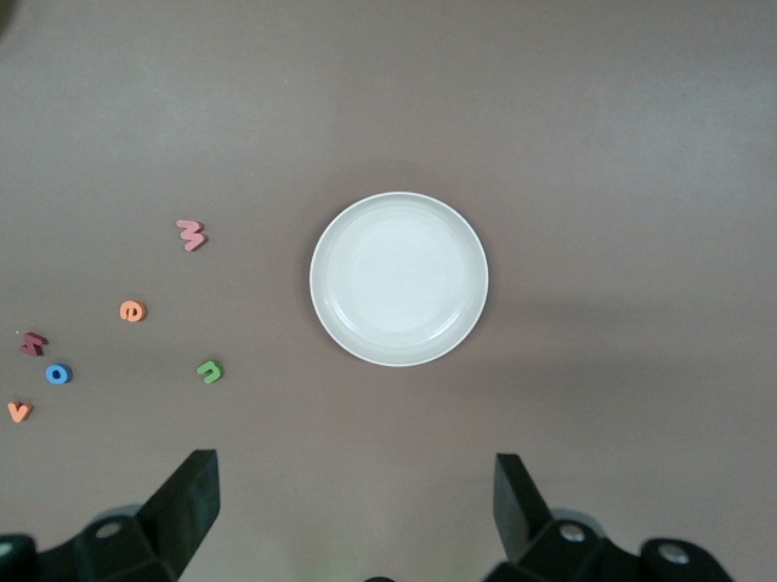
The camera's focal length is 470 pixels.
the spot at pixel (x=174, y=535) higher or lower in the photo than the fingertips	lower
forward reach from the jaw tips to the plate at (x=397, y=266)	0.384 metres
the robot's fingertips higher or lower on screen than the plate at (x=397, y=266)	lower
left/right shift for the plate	right 0.021 metres
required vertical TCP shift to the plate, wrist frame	up 0.046 metres
